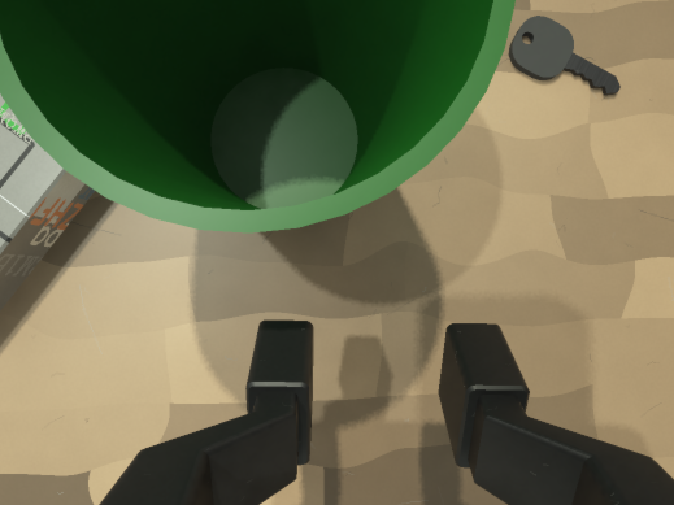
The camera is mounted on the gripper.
1. Tell me the distance from the viewpoint to the spot at pixel (548, 79).
18.8cm
2. Distance from the cup at (242, 59) to the key at (555, 55)?
10.0cm
3. What depth does the camera see the cup at (242, 59) at?
16.8cm
